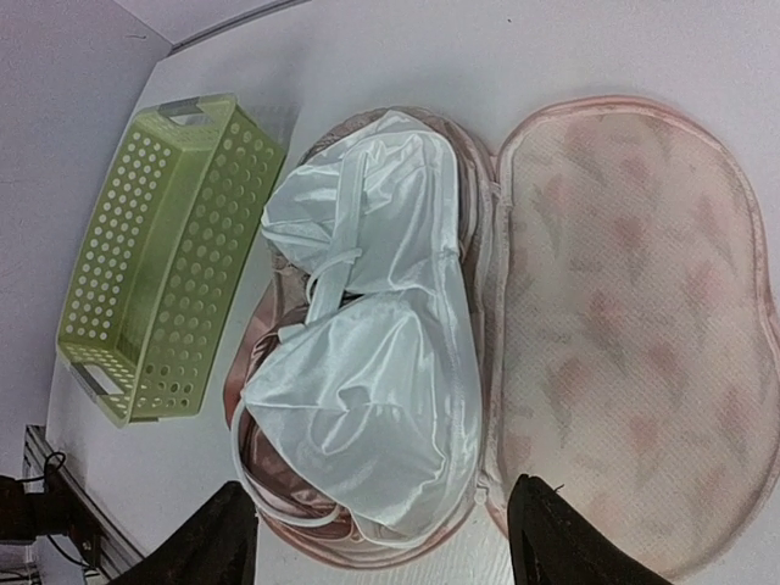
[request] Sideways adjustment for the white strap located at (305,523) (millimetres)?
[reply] That's 47 mm to the left.
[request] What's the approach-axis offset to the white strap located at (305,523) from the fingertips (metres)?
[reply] 0.081 m.
